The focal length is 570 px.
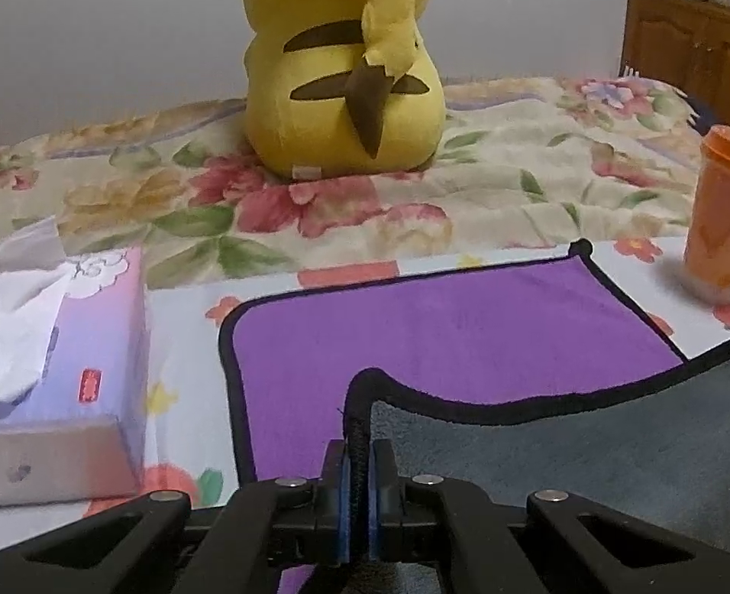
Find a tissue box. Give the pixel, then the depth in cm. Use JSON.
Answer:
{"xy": [53, 374], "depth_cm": 23.7}

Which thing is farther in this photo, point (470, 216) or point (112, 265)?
point (470, 216)

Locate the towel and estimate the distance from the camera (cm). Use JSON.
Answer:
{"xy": [434, 336], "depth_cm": 36.3}

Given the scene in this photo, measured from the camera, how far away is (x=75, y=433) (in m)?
0.225

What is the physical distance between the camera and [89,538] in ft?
0.251

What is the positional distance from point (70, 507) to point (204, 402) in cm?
10.0

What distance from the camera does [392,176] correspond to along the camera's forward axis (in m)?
0.616

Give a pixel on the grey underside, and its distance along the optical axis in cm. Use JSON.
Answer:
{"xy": [625, 451], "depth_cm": 20.7}

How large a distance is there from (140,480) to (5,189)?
54.0cm

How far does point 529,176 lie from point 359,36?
0.256 metres

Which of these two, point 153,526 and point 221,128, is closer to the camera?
point 153,526

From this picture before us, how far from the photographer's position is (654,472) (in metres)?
0.201

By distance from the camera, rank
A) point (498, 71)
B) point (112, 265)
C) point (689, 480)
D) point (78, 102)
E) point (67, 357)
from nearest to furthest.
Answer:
point (689, 480), point (67, 357), point (112, 265), point (78, 102), point (498, 71)

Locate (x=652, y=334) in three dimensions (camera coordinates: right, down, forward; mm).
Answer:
(206, 25, 370)

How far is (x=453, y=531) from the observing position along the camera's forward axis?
0.267ft

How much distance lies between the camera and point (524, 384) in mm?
326

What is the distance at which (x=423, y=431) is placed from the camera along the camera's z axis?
0.642ft

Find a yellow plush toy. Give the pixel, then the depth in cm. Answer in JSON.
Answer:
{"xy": [350, 30], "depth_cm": 56.2}

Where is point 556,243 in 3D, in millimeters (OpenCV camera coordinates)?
(182, -52, 521)

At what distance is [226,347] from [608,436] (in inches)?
9.09

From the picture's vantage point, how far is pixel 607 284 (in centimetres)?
42.2
